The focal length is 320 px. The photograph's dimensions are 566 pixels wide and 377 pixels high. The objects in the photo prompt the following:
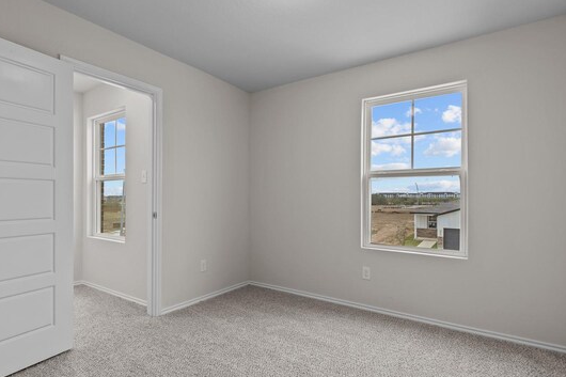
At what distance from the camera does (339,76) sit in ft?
11.5

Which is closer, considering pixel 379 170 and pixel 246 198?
pixel 379 170

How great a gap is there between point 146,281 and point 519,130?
11.7ft

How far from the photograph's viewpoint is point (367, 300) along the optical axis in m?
3.27

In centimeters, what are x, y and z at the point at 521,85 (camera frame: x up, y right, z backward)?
(78, 182, -263)

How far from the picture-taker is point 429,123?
309 centimetres

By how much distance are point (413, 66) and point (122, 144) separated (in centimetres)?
321

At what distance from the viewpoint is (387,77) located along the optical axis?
10.6 ft

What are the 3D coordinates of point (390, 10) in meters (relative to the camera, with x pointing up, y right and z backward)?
(1.27, 0.76, -2.41)

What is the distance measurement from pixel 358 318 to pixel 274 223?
1446 mm

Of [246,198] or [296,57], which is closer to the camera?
[296,57]

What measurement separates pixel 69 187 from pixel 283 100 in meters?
2.47

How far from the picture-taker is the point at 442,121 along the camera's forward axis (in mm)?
3024

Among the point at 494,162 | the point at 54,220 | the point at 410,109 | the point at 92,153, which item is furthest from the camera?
the point at 92,153

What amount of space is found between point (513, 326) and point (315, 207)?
196 centimetres

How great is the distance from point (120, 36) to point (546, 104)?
337cm

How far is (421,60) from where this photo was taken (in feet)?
10.0

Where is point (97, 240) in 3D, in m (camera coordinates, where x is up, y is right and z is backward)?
(-0.64, -2.28, -3.82)

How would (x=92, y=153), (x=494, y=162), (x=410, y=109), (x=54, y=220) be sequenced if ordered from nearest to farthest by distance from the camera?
(x=54, y=220) < (x=494, y=162) < (x=410, y=109) < (x=92, y=153)

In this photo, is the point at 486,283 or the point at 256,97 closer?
the point at 486,283

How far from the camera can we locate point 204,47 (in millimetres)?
2943

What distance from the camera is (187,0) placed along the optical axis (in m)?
2.24

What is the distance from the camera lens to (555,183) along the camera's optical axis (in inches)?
98.2
